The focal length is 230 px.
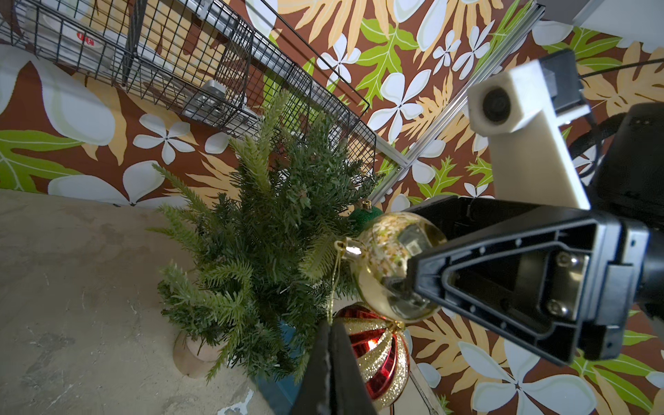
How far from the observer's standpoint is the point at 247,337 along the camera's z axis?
216 mm

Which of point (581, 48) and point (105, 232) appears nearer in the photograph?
point (105, 232)

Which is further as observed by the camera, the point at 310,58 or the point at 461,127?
the point at 461,127

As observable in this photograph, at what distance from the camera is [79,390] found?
0.890 ft

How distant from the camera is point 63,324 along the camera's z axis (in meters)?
0.299

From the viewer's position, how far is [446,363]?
0.718m

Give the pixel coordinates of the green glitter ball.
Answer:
(365, 215)

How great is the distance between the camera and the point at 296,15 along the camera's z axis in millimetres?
408

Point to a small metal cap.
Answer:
(346, 249)

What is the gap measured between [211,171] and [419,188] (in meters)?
0.685

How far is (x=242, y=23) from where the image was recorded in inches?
13.93

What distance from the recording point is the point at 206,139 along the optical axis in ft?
1.581

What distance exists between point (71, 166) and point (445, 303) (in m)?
0.588

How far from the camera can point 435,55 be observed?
0.630 meters

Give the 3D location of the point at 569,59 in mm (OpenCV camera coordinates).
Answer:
(123, -70, 119)

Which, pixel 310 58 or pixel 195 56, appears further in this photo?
pixel 310 58

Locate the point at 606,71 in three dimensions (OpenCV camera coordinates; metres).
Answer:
(0.696, -0.317, 0.585)

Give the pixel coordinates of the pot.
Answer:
[196, 353]

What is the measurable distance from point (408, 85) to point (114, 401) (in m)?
0.813

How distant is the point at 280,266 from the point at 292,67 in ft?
1.198
